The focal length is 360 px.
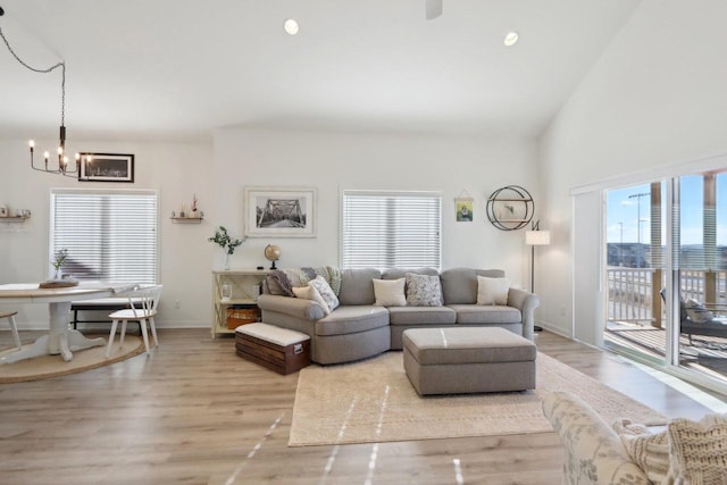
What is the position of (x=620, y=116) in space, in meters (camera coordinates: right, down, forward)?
(2.90, -1.42, 4.02)

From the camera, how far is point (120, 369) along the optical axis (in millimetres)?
3604

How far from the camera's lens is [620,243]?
167 inches

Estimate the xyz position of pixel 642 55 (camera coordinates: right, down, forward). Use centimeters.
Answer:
(290, -195, 370)

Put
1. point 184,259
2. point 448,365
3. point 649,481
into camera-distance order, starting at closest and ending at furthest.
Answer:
point 649,481 < point 448,365 < point 184,259

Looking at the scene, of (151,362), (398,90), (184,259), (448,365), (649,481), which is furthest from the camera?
(184,259)

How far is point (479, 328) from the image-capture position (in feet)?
11.5

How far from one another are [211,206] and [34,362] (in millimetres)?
2766

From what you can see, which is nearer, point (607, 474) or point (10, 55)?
point (607, 474)

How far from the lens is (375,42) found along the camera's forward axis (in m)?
3.88

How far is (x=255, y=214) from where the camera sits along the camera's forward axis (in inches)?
203

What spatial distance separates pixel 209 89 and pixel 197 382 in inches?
134

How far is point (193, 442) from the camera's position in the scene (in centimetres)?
229

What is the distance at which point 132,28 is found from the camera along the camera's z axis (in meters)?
3.62

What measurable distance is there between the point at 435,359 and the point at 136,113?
484 cm

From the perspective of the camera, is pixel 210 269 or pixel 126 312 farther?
pixel 210 269

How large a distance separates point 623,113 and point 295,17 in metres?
3.70

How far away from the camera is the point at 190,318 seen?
5.44 meters

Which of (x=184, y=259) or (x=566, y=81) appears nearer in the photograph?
(x=566, y=81)

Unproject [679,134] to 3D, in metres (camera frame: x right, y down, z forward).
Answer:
(2.98, -1.02, 3.35)

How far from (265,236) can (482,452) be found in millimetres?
3962

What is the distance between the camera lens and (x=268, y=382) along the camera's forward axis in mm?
3305

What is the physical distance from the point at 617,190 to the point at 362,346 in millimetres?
3509
